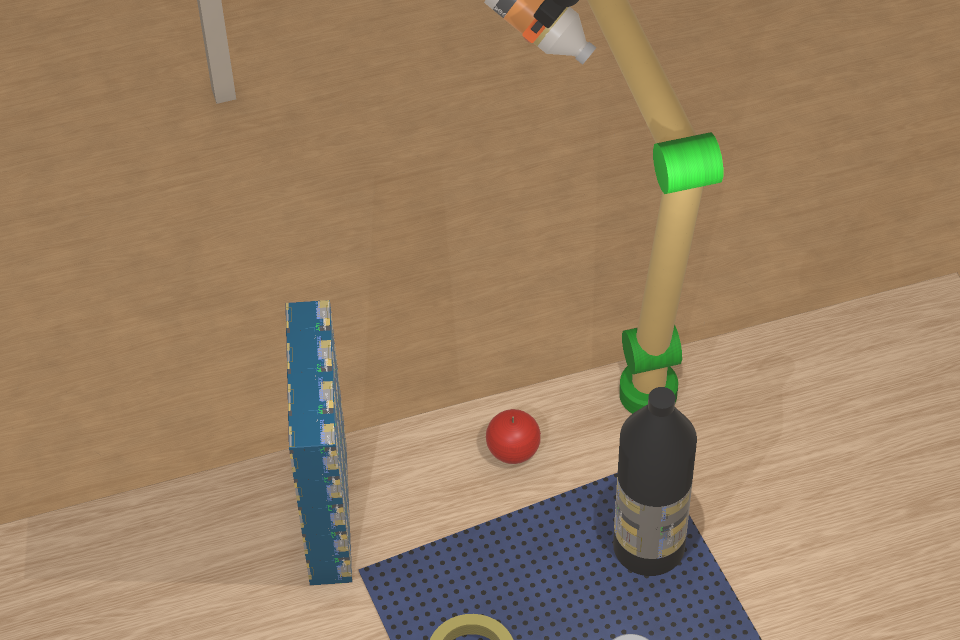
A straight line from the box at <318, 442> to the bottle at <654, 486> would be 39 cm long.
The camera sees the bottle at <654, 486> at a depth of 248 cm.
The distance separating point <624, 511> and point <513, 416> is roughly 23 cm.
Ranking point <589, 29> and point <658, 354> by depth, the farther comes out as point <589, 29>.
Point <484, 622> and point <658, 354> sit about 40 cm from each other.
